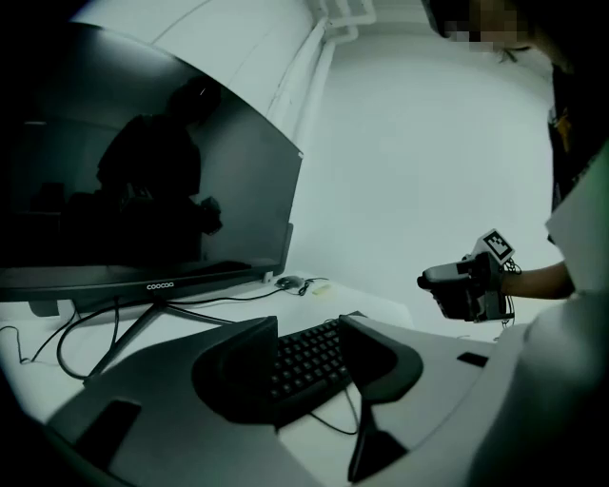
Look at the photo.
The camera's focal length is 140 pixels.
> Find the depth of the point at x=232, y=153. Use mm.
226
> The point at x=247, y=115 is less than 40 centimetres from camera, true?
Yep
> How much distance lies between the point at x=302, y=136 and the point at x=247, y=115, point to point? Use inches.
20.9
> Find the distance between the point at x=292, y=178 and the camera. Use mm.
389
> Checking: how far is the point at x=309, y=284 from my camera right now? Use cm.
63.7
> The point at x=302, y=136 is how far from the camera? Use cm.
64.5
